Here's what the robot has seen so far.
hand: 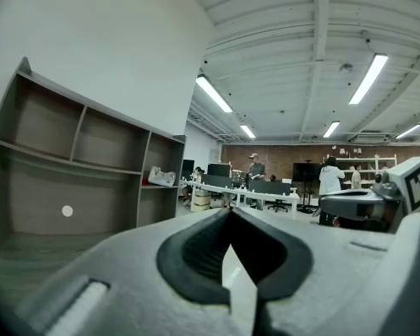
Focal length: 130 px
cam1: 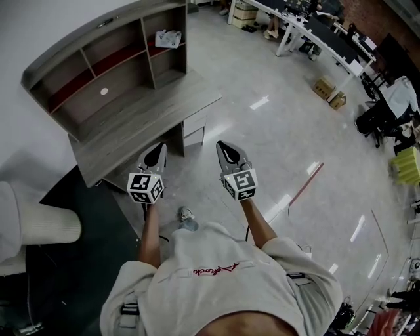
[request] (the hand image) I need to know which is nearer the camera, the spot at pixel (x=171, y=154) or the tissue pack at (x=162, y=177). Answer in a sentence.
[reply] Measured from the camera, the closer of the spot at pixel (x=171, y=154) and the tissue pack at (x=162, y=177) is the tissue pack at (x=162, y=177).
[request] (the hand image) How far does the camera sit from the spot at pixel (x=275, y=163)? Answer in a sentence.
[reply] The spot at pixel (x=275, y=163) has a depth from the camera of 14.9 feet.
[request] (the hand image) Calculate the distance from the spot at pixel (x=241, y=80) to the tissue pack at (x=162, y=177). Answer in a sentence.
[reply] A straight line from the spot at pixel (x=241, y=80) to the tissue pack at (x=162, y=177) would be 7.7 feet long.
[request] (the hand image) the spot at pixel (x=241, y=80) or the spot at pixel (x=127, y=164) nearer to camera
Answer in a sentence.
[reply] Between the spot at pixel (x=127, y=164) and the spot at pixel (x=241, y=80), the nearer to the camera turns out to be the spot at pixel (x=127, y=164).
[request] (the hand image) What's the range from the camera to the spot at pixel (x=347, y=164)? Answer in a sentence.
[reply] The spot at pixel (x=347, y=164) is at a depth of 10.0 feet.
